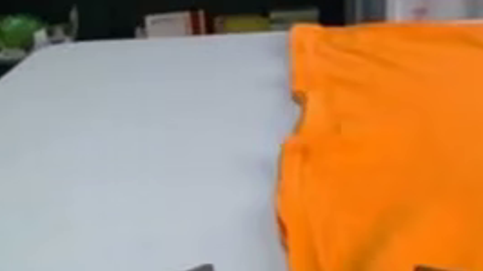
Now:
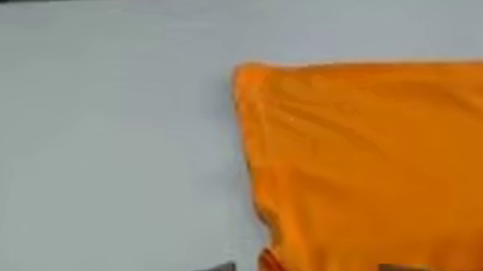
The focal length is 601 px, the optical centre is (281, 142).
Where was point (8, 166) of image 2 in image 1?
[48, 199]
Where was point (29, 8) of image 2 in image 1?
[107, 45]
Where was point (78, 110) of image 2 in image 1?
[140, 140]
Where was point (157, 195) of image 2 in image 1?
[223, 238]
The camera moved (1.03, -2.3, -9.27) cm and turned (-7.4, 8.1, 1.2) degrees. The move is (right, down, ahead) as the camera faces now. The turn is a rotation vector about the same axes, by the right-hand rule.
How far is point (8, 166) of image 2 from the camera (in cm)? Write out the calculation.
Same point in image 1: (48, 199)
Lens distortion: small
Corrected for the turn = (48, 199) rotated by (7.4, -8.1, -1.2) degrees = (-54, 128)
Shift in x = -54 - 8 = -62 px
Pixels from centre = -54 - 281 = -335 px
Depth = (focal length * move right - pixels from centre * move ahead) / shift = (601 * 1.03 - (-335) * (-9.27)) / (-62) = (619.03 - 3105.45) / (-62) = -2486.42 / (-62) = 40.1 cm
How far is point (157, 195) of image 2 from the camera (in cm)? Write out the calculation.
Same point in image 1: (223, 238)
Lens distortion: small
Corrected for the turn = (223, 238) rotated by (7.4, -8.1, -1.2) degrees = (138, 163)
Shift in y = 163 - 195 = -32 px
Pixels from centre = 163 - 142 = 21 px
Depth = (focal length * move down - pixels from centre * move ahead) / shift = (601 * (-2.3) - 21 * (-9.27)) / (-32) = (-1382.3 - (-194.67)) / (-32) = -1187.63 / (-32) = 37.1 cm
